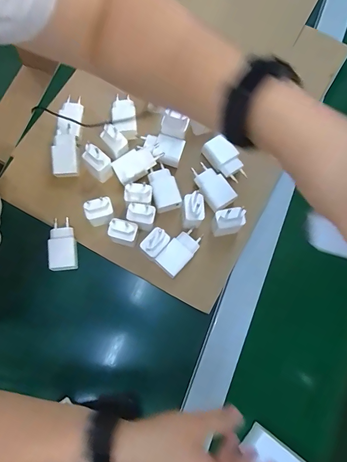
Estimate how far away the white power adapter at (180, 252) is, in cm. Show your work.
Edge pixels: (201, 238), (168, 275)
Actual span ≈ 7.4 cm
Span in pixels = sqrt((201 - 168)^2 + (275 - 238)^2) = 50 px
Focal length ≈ 310 px
Depth = focal length * actual span / span in pixels = 310 * 7.4 / 50 = 45.9 cm
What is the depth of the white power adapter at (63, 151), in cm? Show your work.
Edge pixels: (58, 130), (61, 177)
Actual span ≈ 7.6 cm
Span in pixels = sqrt((61 - 58)^2 + (177 - 130)^2) = 47 px
Depth = focal length * actual span / span in pixels = 310 * 7.6 / 47 = 50.1 cm
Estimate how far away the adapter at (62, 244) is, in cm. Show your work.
Edge pixels: (55, 219), (59, 271)
Actual span ≈ 7.9 cm
Span in pixels = sqrt((59 - 55)^2 + (271 - 219)^2) = 52 px
Depth = focal length * actual span / span in pixels = 310 * 7.9 / 52 = 47.1 cm
